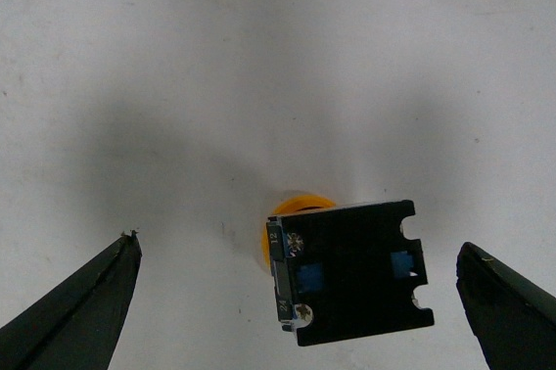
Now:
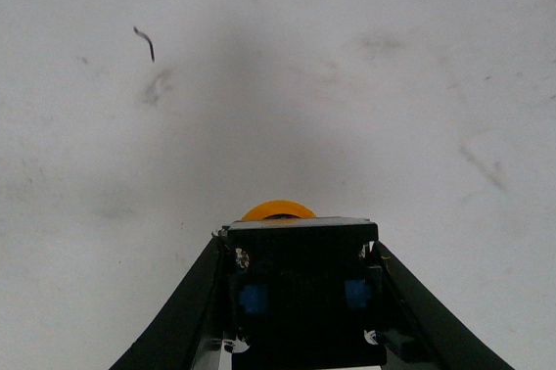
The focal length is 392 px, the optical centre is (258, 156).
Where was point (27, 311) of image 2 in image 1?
[2, 287]
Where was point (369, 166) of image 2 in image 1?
[518, 117]
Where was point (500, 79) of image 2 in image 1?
out of view
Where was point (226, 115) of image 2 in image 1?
[307, 16]
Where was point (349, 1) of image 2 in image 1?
out of view
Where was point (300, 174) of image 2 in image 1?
[413, 119]
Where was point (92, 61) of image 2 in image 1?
out of view
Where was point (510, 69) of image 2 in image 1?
out of view
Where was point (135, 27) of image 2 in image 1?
out of view
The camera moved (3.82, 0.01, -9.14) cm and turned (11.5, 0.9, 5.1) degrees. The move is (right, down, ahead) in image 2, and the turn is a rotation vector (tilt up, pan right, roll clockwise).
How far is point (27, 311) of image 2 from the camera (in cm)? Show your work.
Match in image 1: (2, 287)
Lens distortion: small
With the camera's turn undone = (2, 287) rotated by (-11.5, -0.9, -5.1) degrees = (-16, 410)
Disparity in y = 410 - 311 = 99 px
Pixels from centre = 410 - 156 = 254 px
Depth = (focal length · move down - pixels from centre · move ahead) / disparity = (392 · 0.01 - 254 · (-9.14)) / 99 = (3.92 - (-2321.56)) / 99 = 2325.48 / 99 = 23.5 cm
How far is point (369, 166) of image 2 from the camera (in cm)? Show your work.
Match in image 1: (518, 117)
Lens distortion: small
With the camera's turn undone = (518, 117) rotated by (-11.5, -0.9, -5.1) degrees = (507, 173)
Disparity in x = 507 - 369 = 138 px
Pixels from centre = 507 - 258 = 249 px
Depth = (focal length · move right - pixels from centre · move ahead) / disparity = (392 · 3.82 - 249 · (-9.14)) / 138 = (1497.44 - (-2275.86)) / 138 = 3773.3 / 138 = 27.3 cm
